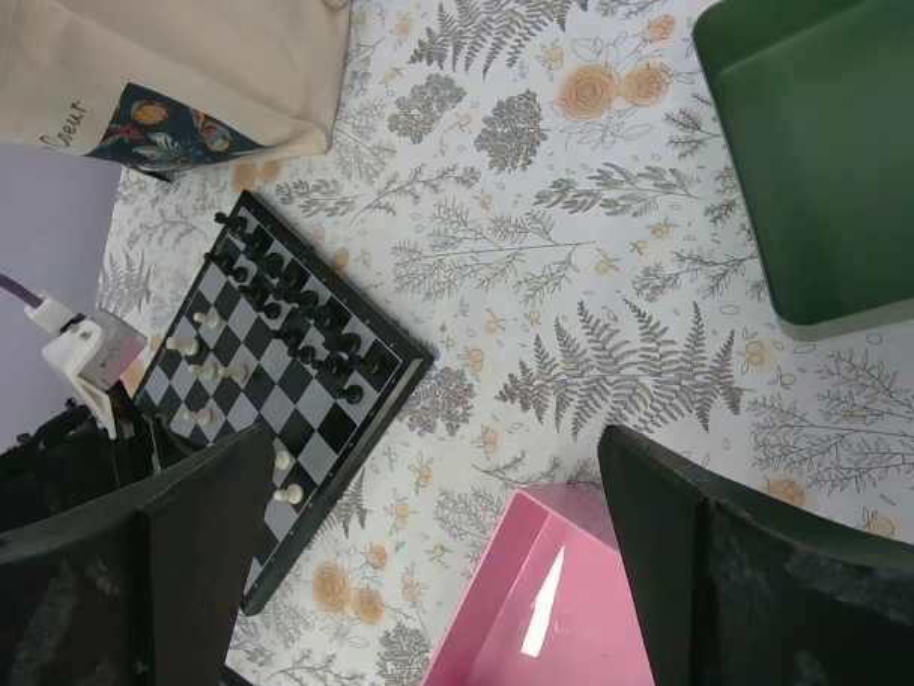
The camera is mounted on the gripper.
(1) In the picture, do the jaws of the gripper sit to the left or to the right of the green tray near (809, 75)?
Solution: Left.
(2) To reach where the white pawn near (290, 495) sits, must the green tray near (809, 75) move closer to the camera or farther from the camera?
Solution: Farther.
(3) In this photo, which way must the green tray near (809, 75) travel vertically to reach the tiny black chessmen: up or down?
Solution: Down.
(4) The green tray near (809, 75) is the goal; which way does the tiny black chessmen move relative to the camera: farther or closer?
Solution: Closer.
(5) I need the green tray near (809, 75) at the white pawn. Do I move it left or right in the picture?
Solution: Left.
(6) Keeping the tiny black chessmen where it is, which way must the green tray near (809, 75) be moved to reach it, right or left?
Solution: Left.
